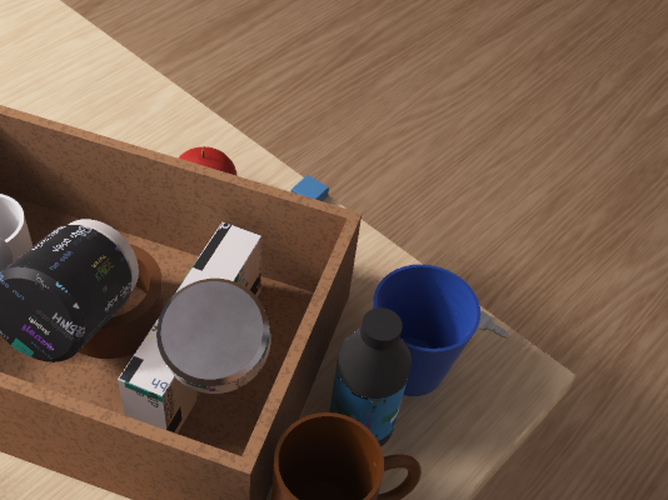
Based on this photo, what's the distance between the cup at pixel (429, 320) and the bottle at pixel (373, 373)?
~6.0 inches.
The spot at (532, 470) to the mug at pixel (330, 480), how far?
~35.9 inches.
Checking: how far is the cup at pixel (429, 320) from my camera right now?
~31.8 inches.
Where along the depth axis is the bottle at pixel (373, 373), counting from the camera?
~26.4 inches.
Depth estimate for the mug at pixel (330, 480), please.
~28.5 inches.
